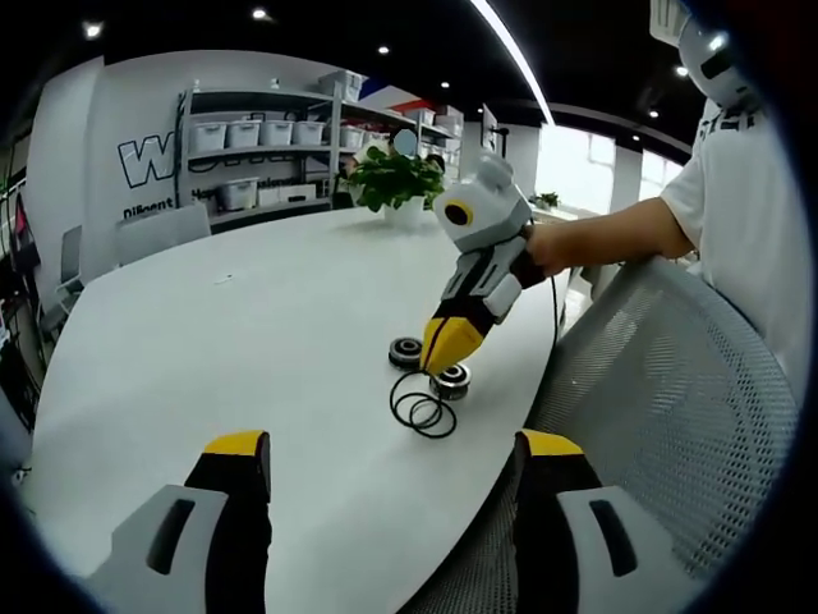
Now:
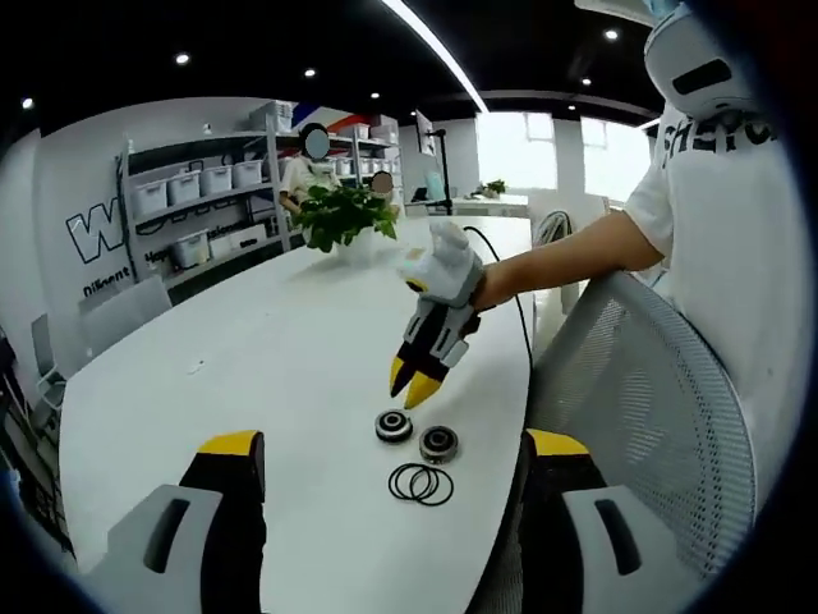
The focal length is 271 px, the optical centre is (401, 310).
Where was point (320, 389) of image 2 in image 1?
[342, 314]
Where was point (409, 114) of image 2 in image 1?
[476, 110]
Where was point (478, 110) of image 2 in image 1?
[544, 121]
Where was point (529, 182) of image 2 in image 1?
[582, 203]
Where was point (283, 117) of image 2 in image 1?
[351, 87]
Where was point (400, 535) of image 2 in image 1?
[388, 462]
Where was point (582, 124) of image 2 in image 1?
[643, 157]
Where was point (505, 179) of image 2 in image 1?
[559, 194]
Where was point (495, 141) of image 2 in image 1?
[556, 155]
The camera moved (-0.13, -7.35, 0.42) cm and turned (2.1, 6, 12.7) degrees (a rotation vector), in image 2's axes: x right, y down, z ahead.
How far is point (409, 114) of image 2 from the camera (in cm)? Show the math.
Match in image 1: (476, 110)
Lens distortion: too large to triangulate
Depth ≈ 459.3 cm
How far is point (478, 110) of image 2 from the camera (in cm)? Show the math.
Match in image 1: (544, 121)
Lens distortion: too large to triangulate
Depth ≈ 436.7 cm
